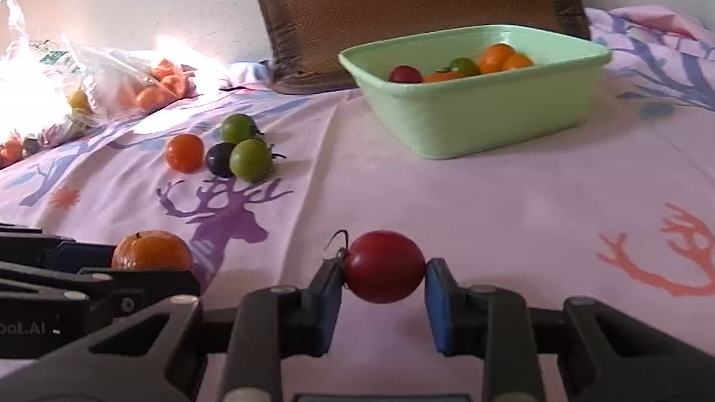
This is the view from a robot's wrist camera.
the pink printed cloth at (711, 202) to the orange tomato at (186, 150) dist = 0.35 m
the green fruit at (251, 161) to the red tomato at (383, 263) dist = 0.18 m
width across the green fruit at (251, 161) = 0.03 m
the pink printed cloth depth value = 0.19 m
